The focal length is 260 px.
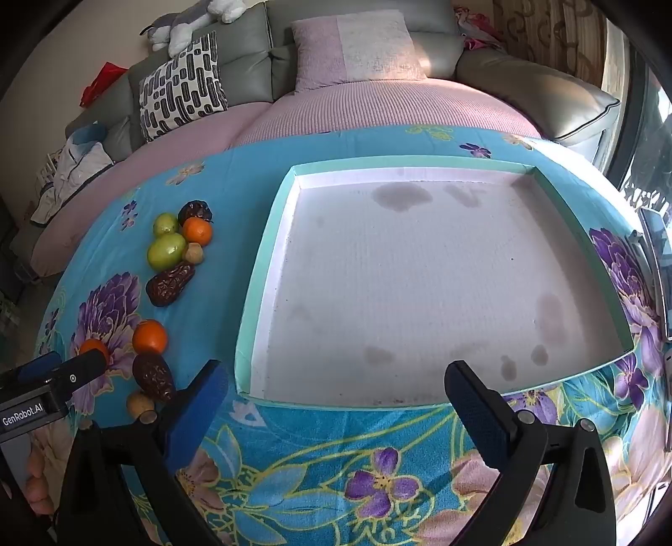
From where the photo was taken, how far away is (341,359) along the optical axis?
6.41 inches

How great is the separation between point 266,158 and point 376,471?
1.313ft

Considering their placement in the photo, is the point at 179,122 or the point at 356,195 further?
the point at 179,122

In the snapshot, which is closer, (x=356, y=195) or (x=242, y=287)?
(x=242, y=287)

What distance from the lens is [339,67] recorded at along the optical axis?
1.794 ft

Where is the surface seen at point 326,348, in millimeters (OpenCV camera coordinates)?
(-5, 40, 168)

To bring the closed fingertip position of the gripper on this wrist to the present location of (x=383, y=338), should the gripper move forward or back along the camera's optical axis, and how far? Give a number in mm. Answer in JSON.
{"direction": "forward", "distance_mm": 37}

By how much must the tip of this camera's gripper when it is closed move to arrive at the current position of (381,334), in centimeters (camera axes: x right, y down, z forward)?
(3.0, -0.6, 3.9)

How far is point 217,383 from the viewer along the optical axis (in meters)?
0.093

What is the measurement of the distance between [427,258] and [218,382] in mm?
171

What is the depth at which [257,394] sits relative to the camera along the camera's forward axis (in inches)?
5.89

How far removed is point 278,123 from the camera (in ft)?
1.501

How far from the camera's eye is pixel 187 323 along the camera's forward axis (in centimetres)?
19.7

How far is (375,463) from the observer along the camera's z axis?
0.397 feet

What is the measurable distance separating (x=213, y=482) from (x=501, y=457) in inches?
6.49

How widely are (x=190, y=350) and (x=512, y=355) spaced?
9.52 inches

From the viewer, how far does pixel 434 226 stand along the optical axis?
214 millimetres

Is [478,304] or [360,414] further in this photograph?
[478,304]

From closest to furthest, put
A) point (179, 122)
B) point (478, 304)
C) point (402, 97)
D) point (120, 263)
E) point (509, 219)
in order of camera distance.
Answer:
point (478, 304)
point (509, 219)
point (120, 263)
point (402, 97)
point (179, 122)

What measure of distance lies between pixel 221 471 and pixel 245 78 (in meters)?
1.115

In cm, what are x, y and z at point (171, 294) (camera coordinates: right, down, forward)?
(-15.2, 0.5, 20.7)

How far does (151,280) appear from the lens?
0.202 metres

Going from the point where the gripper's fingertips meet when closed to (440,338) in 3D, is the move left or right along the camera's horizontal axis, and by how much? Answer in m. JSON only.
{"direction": "right", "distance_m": 0.069}

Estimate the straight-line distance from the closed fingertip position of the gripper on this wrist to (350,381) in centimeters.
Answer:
3.4

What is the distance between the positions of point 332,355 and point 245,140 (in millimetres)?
509

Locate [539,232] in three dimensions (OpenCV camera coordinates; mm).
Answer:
(204, -56, 192)

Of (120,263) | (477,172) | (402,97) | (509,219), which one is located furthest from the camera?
(402,97)
